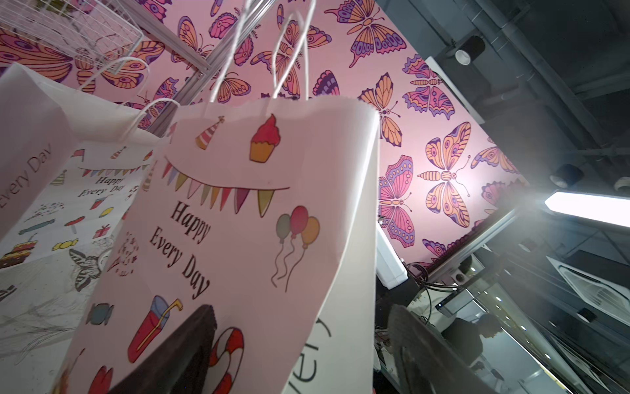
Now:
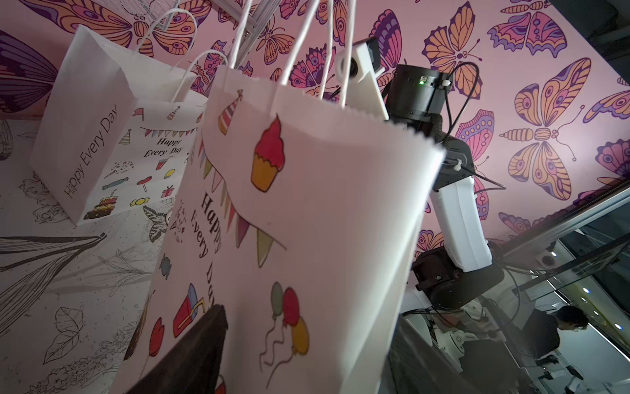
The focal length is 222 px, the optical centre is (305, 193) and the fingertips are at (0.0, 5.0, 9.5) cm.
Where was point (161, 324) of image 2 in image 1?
[106, 371]
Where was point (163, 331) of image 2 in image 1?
[111, 374]
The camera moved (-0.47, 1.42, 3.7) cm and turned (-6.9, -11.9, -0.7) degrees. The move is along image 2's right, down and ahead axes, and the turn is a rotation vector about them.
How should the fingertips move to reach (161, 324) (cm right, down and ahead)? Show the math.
In image 1: (106, 371)
Lens distortion: small
Corrected for the turn = (106, 371) rotated by (6.9, 11.9, 0.7) degrees = (186, 309)
Parallax in x = 186 - 161 = 25 px
Pixels from centre = 186 - 305 = -119 px
Depth = (focal length · move right - pixels from centre · move ahead) / parallax = (222 · (-0.47) - (-119) · 3.7) / 25 = (-104.34 - (-440.3)) / 25 = 335.96 / 25 = 13.4 cm
Right of the camera ≈ -8.7 cm
Down from the camera ≈ 7.5 cm
From the fingertips = (right, down, depth) - fingertips = (-8.7, 7.5, 13.4) - (0.0, 5.0, 9.5) = (-8.7, 2.5, 3.9) cm
Between the fingers? no
